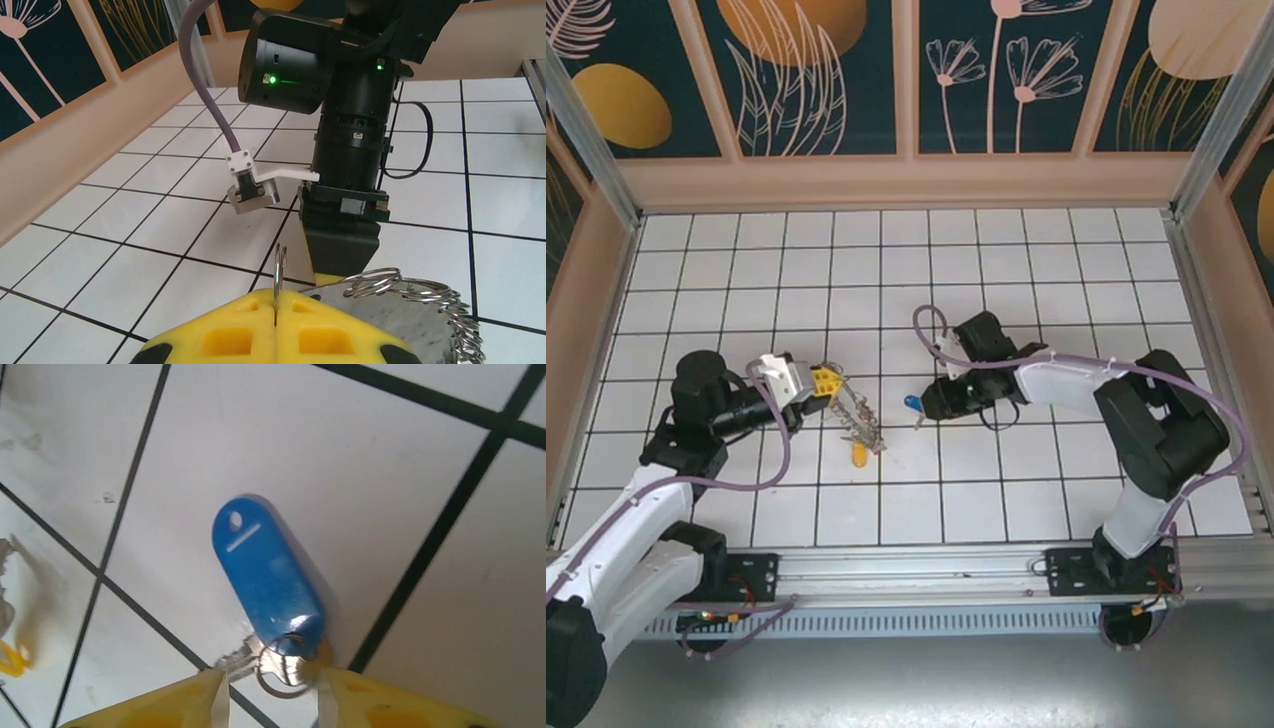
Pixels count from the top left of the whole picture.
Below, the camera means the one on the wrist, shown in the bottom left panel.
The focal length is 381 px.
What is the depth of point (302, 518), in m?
0.105
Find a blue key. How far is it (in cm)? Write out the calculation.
Location: (268, 573)
Edge pixels: (230, 502), (308, 659)
Apparent size = sqrt((308 - 230)**2 + (659 - 502)**2) = 175 px
Real size ~ 5.1 cm
Distance = focal length * real size / apparent size = 381 * 5.1 / 175 = 11.1 cm
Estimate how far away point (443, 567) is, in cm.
8.8
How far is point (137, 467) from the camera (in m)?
0.136
